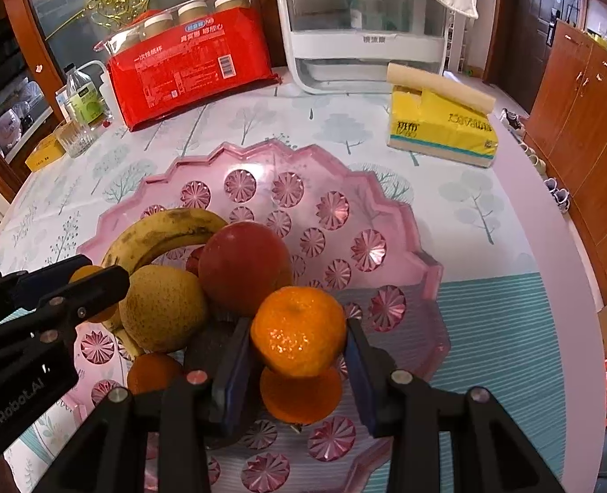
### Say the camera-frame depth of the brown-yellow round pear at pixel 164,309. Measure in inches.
5.6 inches.

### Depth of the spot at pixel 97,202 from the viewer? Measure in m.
0.316 metres.

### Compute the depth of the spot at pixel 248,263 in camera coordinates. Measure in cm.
16.0 centimetres.

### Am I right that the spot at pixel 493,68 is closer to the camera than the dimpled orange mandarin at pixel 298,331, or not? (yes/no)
No.

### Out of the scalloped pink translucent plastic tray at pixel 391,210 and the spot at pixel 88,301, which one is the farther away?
The scalloped pink translucent plastic tray at pixel 391,210.

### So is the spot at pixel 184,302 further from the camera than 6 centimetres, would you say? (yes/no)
Yes.

